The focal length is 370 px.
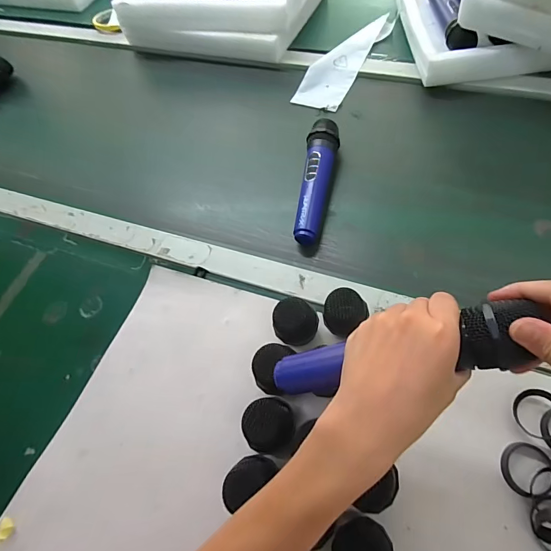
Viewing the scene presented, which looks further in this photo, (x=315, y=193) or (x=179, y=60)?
(x=179, y=60)

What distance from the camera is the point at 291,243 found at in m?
0.503

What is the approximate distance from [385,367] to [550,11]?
57.7cm

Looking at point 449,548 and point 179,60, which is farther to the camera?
point 179,60

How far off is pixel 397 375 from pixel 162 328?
32.5cm

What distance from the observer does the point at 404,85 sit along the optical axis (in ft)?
1.936

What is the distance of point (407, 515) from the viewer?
1.103 ft

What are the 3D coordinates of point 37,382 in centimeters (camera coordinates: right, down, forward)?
(-27.1, 12.2, 48.1)

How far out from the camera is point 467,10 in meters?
0.504

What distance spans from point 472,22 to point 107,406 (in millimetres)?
727

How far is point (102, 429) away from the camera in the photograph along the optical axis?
439mm

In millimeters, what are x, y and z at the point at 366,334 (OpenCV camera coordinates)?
(65, 41, 254)

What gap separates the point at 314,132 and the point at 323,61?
226 mm

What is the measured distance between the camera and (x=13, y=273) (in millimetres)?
565

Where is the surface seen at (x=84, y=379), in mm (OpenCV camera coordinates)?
(-215, 118, 469)

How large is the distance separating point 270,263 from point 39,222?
36.4cm

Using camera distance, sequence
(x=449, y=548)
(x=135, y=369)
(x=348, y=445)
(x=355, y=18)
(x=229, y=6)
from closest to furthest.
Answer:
(x=348, y=445) < (x=449, y=548) < (x=135, y=369) < (x=229, y=6) < (x=355, y=18)

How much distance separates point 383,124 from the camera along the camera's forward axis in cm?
58.9

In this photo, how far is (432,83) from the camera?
566 millimetres

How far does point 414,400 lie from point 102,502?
0.343m

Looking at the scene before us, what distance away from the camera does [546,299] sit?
8.92 inches

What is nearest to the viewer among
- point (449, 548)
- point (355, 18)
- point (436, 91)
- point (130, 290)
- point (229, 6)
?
point (449, 548)

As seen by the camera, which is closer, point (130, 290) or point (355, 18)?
point (130, 290)
